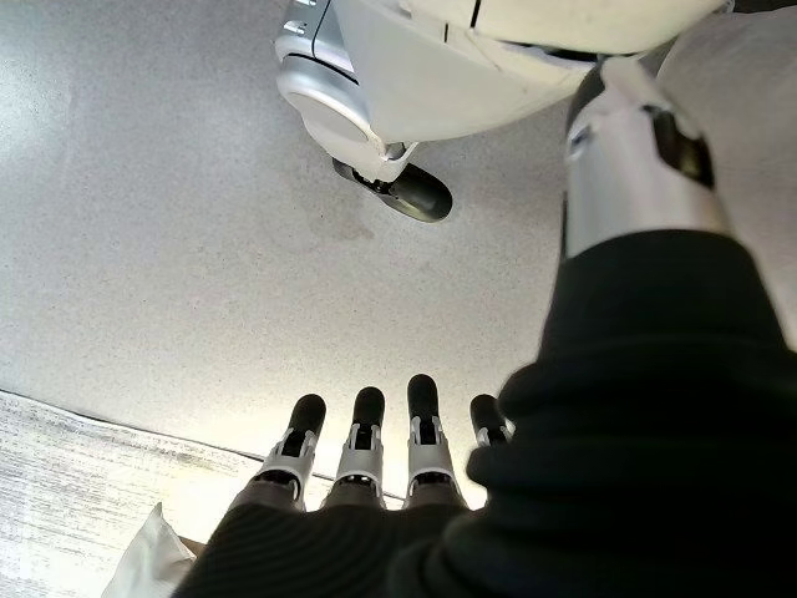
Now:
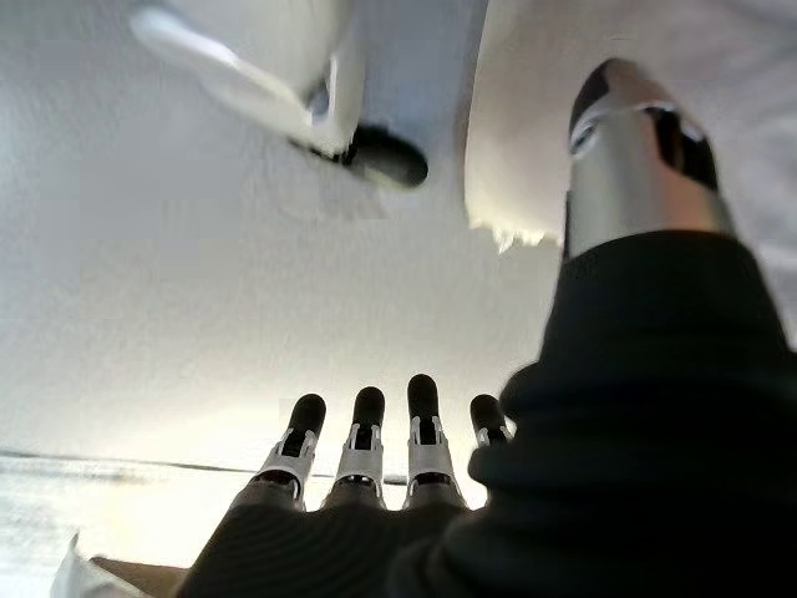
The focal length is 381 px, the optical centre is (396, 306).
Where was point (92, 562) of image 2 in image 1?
[175, 535]
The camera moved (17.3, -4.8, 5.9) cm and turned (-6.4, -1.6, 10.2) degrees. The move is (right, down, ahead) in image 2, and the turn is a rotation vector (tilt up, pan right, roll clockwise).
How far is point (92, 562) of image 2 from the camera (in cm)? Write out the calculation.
Same point in image 1: (175, 535)
Lens distortion: small
Without the rotation = (175, 535) rotated by (6.4, 1.6, -10.2) degrees = (239, 509)
Shift in x = 239 - 92 = 147 px
Pixels from centre = 239 - 396 = -157 px
Depth = (focal length * move right - pixels from centre * move ahead) / shift = (381 * 17.3 - (-157) * 5.9) / 147 = (6591.3 - (-926.3)) / 147 = 7517.6 / 147 = 51.1 cm
